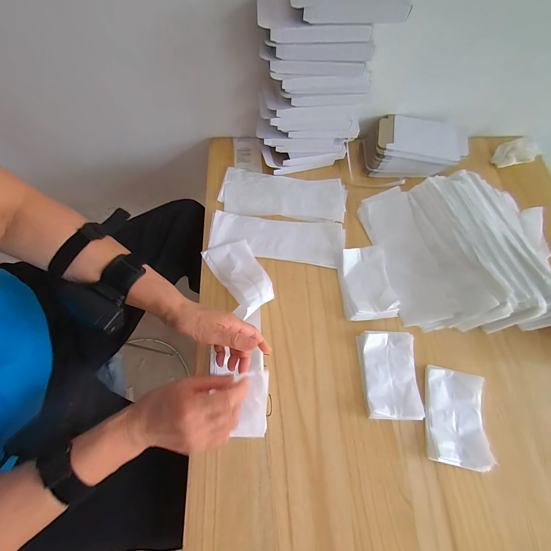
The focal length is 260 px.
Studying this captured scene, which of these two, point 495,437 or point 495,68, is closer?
point 495,437

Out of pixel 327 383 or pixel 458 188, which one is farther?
pixel 458 188

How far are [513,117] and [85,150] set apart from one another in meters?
0.948

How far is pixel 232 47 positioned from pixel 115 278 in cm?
41.3

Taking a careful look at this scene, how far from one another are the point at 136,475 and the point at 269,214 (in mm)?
512

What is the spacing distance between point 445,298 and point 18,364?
2.000 ft

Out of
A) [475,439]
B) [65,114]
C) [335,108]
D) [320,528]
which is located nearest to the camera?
[320,528]

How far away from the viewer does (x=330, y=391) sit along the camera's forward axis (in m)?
0.410

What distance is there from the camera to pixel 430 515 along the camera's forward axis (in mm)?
360

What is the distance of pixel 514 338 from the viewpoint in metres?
0.453

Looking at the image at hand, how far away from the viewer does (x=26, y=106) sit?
48.0cm

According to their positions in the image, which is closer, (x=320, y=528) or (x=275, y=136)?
(x=320, y=528)

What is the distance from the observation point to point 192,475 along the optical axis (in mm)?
349

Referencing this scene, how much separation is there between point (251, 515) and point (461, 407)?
0.343 m

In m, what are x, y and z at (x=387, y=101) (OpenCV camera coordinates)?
(0.228, -0.355, 0.543)

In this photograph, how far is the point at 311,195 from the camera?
0.543 meters

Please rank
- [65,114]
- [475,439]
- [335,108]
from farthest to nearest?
[65,114] > [335,108] > [475,439]

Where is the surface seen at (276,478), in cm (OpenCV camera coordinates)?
(0.1, 28.6, 36.4)

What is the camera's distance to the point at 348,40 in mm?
374

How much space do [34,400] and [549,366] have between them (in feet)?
2.450

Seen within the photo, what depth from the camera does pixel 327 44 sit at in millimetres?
375

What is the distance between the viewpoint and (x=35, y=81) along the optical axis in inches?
18.06

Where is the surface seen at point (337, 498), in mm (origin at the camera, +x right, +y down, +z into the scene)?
(84, 305, 357)
